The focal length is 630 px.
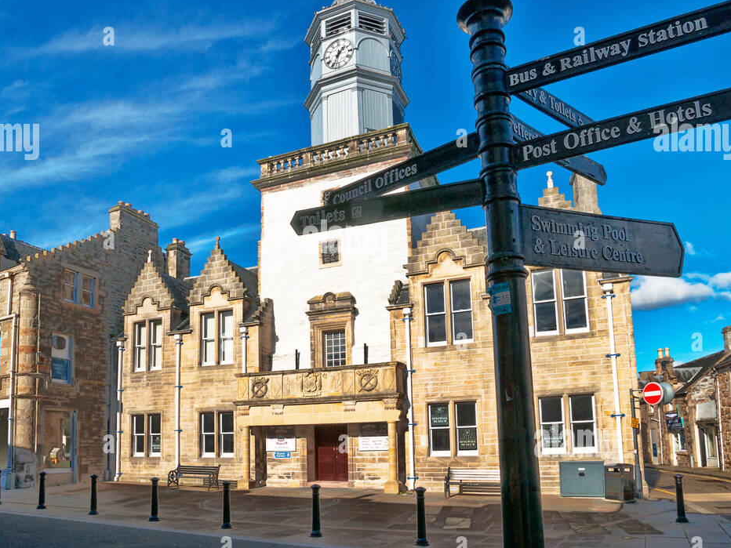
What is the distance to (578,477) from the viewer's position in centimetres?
1737

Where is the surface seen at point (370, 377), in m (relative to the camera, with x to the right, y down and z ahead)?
(0.15, 3.31, 19.98)

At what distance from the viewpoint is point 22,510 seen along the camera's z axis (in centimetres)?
1582

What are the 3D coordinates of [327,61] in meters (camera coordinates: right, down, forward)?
(-1.65, -9.15, 26.93)

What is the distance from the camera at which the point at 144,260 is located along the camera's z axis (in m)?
30.7

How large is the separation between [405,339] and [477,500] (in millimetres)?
5601

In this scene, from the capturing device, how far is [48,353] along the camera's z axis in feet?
80.5

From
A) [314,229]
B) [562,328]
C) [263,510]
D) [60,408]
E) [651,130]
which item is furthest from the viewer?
[60,408]

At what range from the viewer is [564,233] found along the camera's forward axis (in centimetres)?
397

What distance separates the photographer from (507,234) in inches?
149

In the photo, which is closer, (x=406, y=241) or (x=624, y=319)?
(x=624, y=319)

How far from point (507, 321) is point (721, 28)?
2.12m

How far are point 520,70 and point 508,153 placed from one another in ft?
2.03

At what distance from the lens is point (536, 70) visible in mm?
4105

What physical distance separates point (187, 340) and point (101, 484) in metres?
6.31

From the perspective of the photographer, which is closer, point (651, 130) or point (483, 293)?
point (651, 130)

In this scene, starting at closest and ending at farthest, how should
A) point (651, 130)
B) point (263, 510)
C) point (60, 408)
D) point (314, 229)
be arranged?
point (651, 130)
point (314, 229)
point (263, 510)
point (60, 408)

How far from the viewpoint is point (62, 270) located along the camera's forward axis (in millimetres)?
25952

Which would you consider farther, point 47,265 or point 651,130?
point 47,265

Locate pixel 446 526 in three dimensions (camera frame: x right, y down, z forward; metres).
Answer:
(1.64, 5.12, 12.70)

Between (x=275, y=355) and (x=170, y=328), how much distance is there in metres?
5.16

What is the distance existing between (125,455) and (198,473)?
179 inches

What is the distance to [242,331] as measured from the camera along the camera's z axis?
2329 centimetres
